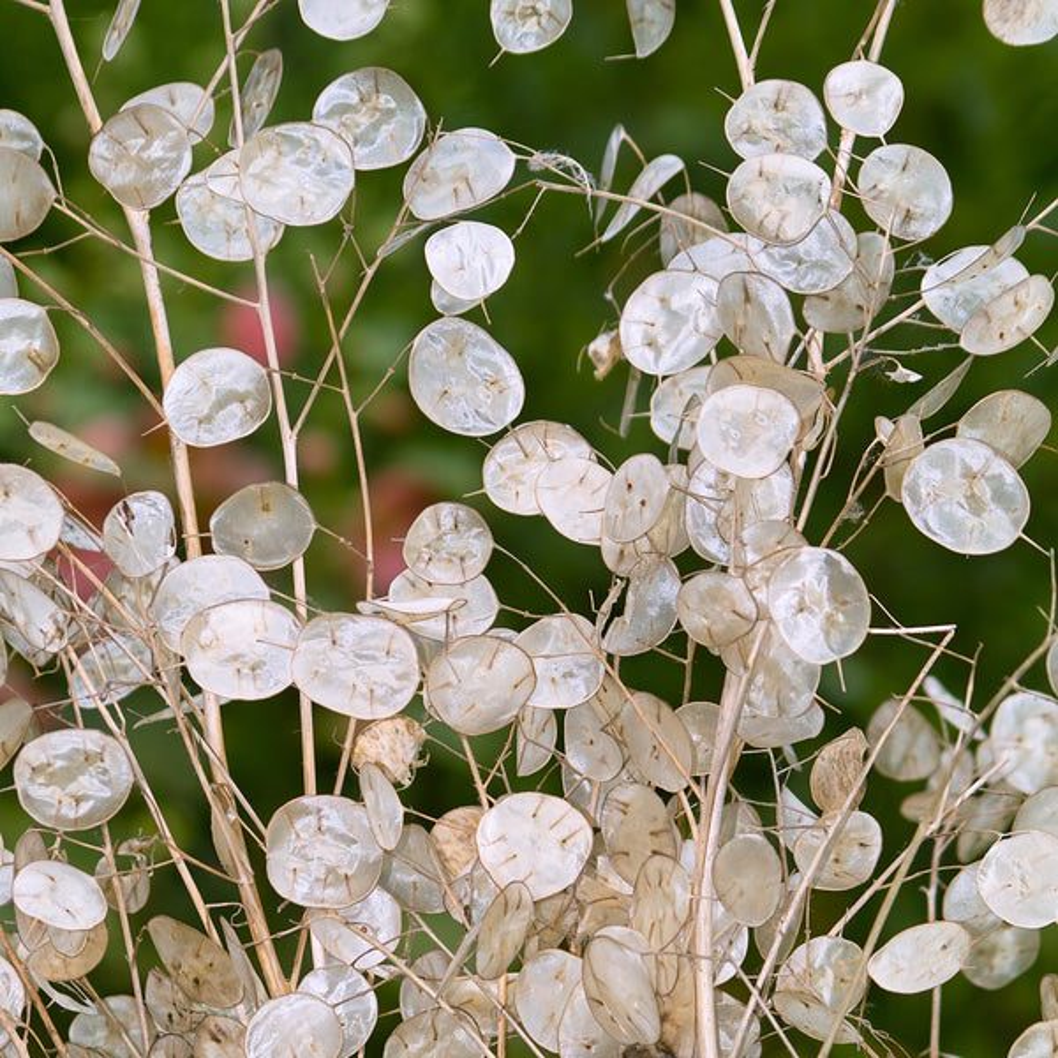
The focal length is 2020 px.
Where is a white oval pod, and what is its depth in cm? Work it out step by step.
Location: (965, 496)
Edges: (910, 464), (1020, 529)
Span in the image = sqrt((1020 - 910)**2 + (529 - 464)**2) = 128 px
True span ~ 4.1 cm
Distance from the camera = focal length * true span / span in the image = 2020 * 4.1 / 128 = 64.7 cm
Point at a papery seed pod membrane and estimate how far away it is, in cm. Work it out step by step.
Location: (357, 665)
Edges: (295, 648), (417, 681)
Span in the image = sqrt((417 - 295)**2 + (681 - 648)**2) = 126 px
True span ~ 4.0 cm
Distance from the camera = focal length * true span / span in the image = 2020 * 4.0 / 126 = 64.1 cm
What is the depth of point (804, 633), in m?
0.617
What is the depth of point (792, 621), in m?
0.617
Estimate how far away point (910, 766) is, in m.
0.786
